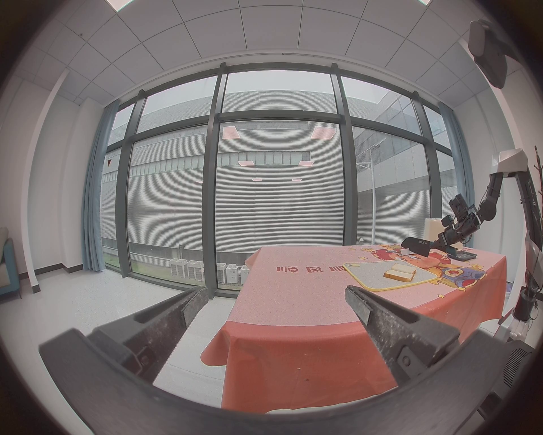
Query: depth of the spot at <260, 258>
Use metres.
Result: 0.56 metres.
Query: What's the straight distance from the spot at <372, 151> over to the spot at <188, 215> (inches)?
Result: 87 inches.
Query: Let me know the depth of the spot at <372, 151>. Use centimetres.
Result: 142 centimetres.
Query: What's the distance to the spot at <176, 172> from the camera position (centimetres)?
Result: 151 centimetres.
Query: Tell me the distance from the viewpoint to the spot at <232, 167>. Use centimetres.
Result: 151 centimetres.
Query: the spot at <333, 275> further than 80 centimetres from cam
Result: No.
